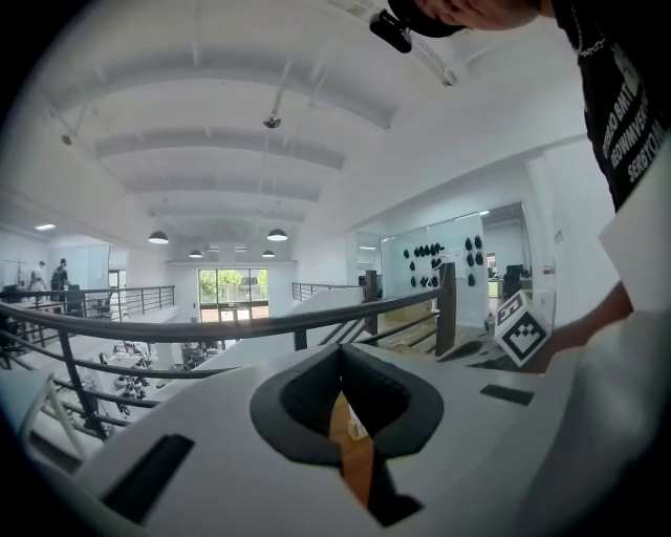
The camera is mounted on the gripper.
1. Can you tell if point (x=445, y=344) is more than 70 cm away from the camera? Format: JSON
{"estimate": true}
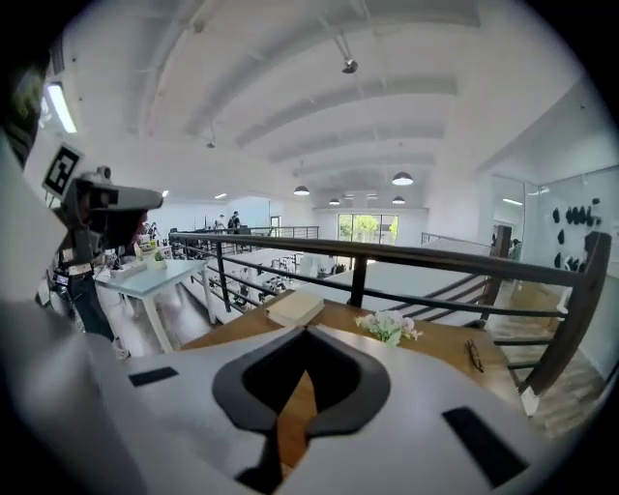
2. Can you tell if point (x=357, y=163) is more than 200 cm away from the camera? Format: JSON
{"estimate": true}
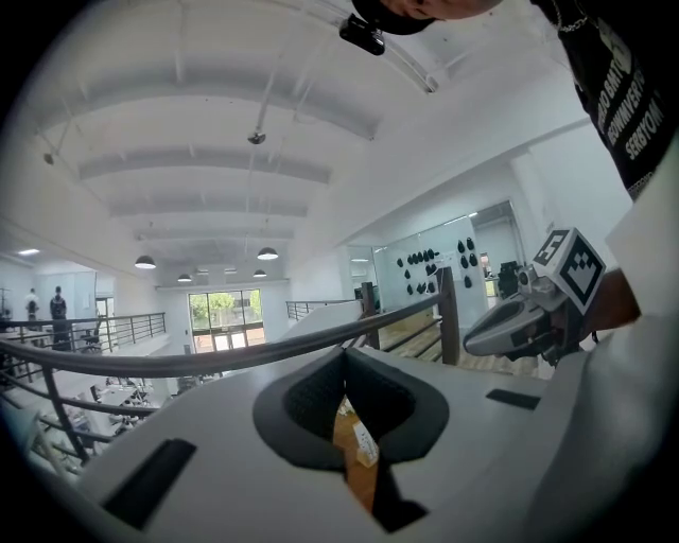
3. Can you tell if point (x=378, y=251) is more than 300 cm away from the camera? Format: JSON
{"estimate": true}
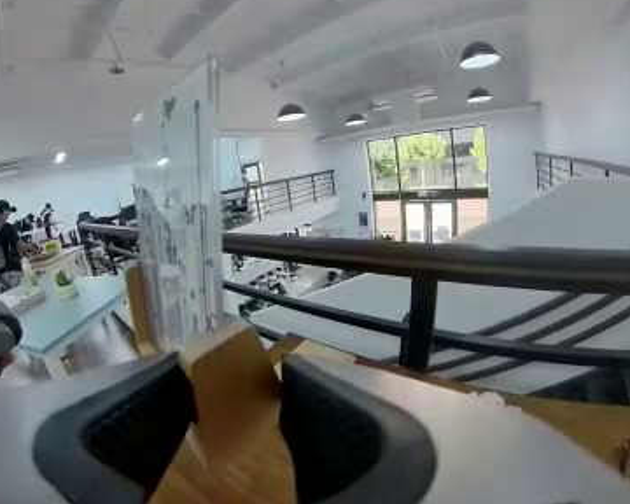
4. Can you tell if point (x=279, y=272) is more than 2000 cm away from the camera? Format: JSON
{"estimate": false}
